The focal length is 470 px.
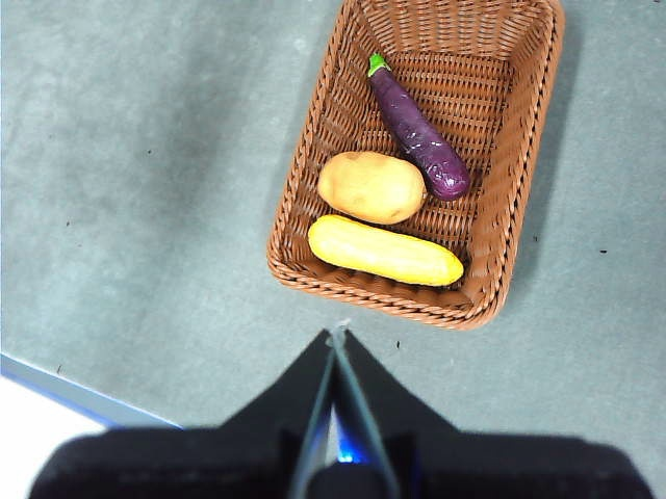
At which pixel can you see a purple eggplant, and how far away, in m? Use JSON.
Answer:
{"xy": [418, 129], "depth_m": 0.396}

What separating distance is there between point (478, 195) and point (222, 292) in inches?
10.20

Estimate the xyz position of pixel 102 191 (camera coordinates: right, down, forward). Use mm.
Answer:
(-264, -62, 522)

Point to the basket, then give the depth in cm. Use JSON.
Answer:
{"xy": [303, 198], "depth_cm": 40.2}

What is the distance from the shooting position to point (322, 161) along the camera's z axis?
417 millimetres

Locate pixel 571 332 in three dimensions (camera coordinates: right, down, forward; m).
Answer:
(0.186, 0.068, 0.382)

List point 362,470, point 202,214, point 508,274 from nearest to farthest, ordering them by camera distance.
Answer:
point 362,470 → point 508,274 → point 202,214

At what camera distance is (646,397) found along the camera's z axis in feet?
1.177

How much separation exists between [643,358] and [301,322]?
28.1cm

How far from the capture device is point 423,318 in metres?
0.348

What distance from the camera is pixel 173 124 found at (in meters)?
0.523

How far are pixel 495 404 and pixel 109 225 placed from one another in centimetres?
42.4

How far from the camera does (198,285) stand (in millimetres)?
468

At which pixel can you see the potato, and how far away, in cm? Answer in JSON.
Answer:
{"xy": [372, 187], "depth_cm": 37.5}

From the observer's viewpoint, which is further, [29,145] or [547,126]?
[29,145]

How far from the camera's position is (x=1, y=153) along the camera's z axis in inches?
22.50

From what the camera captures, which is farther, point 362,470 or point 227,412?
point 227,412

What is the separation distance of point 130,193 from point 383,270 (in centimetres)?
30.5

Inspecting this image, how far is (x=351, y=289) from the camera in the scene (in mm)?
365

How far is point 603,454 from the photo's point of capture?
0.182 feet
